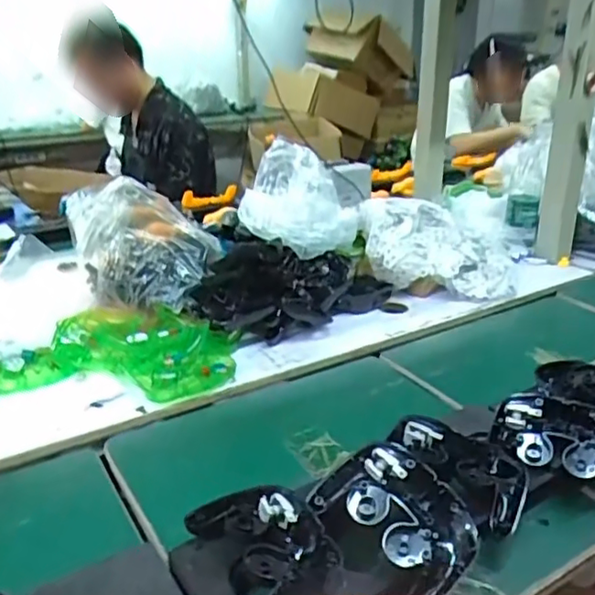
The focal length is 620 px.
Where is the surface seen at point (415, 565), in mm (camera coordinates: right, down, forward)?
(95, 216, 496)

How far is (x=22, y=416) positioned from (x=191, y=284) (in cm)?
31.5

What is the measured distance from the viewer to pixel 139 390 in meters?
0.778

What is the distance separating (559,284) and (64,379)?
86.1 centimetres

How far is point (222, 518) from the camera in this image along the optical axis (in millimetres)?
512

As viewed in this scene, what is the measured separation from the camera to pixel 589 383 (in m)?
0.711

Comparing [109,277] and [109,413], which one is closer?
[109,413]

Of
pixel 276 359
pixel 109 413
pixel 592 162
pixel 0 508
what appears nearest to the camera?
pixel 0 508

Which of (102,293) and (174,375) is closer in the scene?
(174,375)

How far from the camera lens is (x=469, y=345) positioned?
946mm

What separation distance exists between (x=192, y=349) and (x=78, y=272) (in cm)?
41.5

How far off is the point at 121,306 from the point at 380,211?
0.498m

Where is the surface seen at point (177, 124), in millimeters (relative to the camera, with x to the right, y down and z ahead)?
(-328, -470, 1677)

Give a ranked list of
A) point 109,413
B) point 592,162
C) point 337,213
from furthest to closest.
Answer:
point 592,162, point 337,213, point 109,413

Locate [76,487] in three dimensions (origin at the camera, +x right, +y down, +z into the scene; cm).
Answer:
(-22.1, 19.0, 61.6)

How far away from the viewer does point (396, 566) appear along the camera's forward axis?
49.9 cm

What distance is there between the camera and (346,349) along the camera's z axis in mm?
928

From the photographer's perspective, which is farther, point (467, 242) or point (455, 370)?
point (467, 242)

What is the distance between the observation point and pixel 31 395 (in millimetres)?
780

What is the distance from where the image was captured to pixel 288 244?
1042 millimetres

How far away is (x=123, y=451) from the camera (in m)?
0.695

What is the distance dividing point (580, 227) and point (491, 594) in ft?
2.968

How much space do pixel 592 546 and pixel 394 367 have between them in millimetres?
358
